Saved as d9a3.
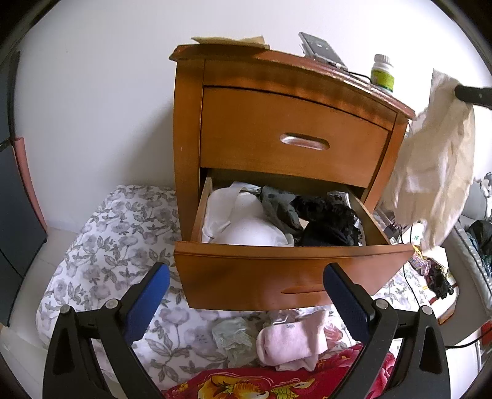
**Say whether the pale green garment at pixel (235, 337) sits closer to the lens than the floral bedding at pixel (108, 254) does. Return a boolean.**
true

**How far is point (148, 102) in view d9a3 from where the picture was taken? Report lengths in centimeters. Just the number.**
55.3

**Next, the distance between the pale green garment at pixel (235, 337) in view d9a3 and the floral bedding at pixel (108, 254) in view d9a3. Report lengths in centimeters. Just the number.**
42.3

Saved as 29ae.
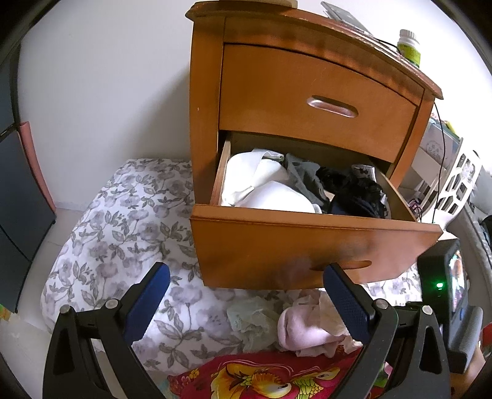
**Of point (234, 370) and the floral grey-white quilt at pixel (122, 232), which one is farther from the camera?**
floral grey-white quilt at pixel (122, 232)

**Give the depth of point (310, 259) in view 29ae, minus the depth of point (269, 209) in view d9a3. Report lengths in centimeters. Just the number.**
-14.0

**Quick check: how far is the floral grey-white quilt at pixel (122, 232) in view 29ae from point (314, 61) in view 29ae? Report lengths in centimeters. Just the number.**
56.9

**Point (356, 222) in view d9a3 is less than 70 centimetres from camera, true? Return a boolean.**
true

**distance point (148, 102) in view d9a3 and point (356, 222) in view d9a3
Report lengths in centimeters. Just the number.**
77.1

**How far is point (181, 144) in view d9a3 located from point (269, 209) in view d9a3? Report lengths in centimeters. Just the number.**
19.5

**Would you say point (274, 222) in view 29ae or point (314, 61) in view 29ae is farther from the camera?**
point (314, 61) in view 29ae

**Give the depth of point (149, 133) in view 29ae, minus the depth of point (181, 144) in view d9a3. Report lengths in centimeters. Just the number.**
35.4

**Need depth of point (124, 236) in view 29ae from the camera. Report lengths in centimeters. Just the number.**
42.9

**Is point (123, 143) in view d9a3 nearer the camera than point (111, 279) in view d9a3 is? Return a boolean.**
false

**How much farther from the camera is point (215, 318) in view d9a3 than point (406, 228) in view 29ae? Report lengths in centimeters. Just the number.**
19.5

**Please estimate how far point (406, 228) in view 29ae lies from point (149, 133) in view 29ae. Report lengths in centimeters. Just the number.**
83.1

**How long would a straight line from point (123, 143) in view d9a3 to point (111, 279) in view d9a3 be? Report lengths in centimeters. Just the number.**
55.5

